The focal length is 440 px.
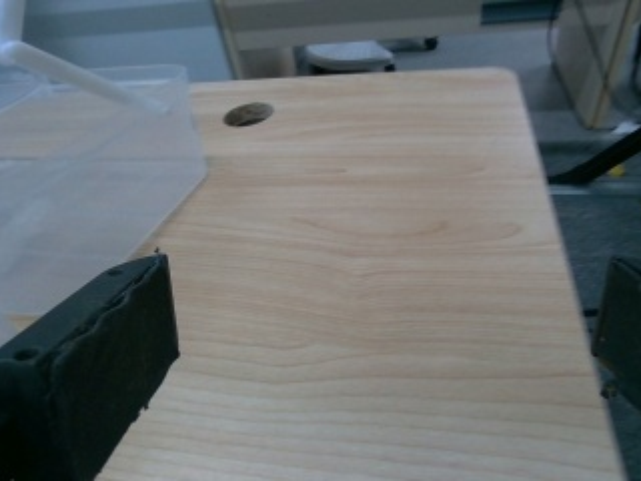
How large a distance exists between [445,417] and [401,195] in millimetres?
159

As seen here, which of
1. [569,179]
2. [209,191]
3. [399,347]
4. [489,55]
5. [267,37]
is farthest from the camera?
[489,55]

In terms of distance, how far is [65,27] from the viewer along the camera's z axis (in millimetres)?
1630

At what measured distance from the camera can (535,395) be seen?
0.179 m

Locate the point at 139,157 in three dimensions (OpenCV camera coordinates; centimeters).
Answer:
(-11.2, -5.2, 27.7)

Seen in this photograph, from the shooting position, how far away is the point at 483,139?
0.337 meters

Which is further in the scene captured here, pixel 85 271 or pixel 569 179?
pixel 569 179

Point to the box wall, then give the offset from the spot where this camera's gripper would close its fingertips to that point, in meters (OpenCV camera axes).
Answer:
(61, 191), offset (-0.147, -0.031, 0.117)

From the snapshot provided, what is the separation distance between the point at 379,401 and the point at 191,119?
239mm

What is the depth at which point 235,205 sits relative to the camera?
1.045ft

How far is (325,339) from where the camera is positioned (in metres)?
0.219

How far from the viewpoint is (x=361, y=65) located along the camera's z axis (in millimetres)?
1933

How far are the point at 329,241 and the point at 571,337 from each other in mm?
143

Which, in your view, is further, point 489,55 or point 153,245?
point 489,55

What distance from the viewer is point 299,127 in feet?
1.300

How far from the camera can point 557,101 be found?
1.494 metres

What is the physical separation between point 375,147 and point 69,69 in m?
0.213

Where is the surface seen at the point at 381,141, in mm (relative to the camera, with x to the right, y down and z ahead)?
(51, -82, 356)
